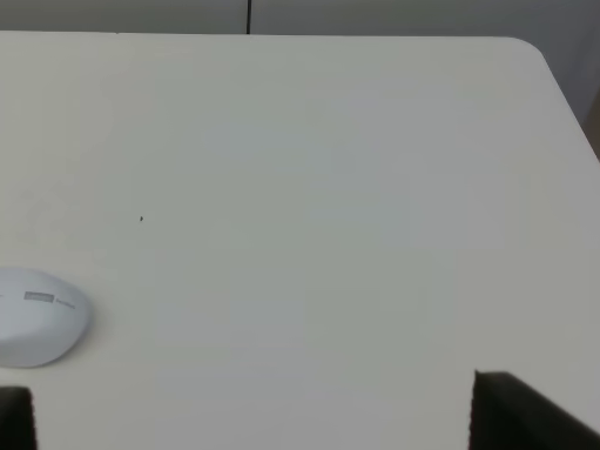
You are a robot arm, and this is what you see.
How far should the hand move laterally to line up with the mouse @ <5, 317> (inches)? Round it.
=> 5 in left
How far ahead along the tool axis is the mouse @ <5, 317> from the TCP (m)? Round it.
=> 0.24 m
